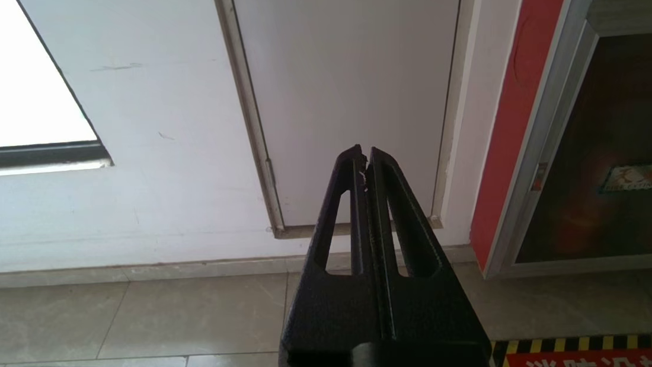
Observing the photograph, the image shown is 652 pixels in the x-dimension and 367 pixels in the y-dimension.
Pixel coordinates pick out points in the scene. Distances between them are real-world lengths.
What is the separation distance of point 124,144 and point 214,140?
26.3 centimetres

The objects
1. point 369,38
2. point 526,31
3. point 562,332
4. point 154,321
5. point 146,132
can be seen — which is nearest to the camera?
point 526,31

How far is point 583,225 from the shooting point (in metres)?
1.041

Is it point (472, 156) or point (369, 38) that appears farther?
point (472, 156)

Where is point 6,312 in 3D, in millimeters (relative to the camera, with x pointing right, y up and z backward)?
(-1209, -488, -1487)

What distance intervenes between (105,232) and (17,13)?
71.8 centimetres

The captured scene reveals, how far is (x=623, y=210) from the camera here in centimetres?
100.6

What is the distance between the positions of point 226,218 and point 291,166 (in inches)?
12.09

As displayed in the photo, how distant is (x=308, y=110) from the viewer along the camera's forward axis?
41.40 inches

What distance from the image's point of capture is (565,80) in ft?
2.451

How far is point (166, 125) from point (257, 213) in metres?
0.402

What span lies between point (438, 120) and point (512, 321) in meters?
0.711

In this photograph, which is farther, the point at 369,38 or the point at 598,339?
the point at 598,339

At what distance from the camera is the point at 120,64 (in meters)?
0.944

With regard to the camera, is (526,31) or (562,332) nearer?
(526,31)

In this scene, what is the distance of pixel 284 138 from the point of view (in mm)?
1114

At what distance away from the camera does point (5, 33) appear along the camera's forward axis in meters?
0.979

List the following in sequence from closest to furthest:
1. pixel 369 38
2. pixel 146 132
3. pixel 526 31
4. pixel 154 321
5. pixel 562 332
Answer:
1. pixel 526 31
2. pixel 369 38
3. pixel 146 132
4. pixel 562 332
5. pixel 154 321

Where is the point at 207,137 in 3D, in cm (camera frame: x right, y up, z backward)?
(-32.8, 13.2, -108.2)

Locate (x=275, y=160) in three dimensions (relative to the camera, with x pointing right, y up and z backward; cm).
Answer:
(-14.6, 7.2, -117.0)

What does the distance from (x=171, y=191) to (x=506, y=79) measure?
3.316ft

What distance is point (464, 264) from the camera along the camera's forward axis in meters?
1.408

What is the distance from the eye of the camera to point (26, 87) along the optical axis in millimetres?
1082
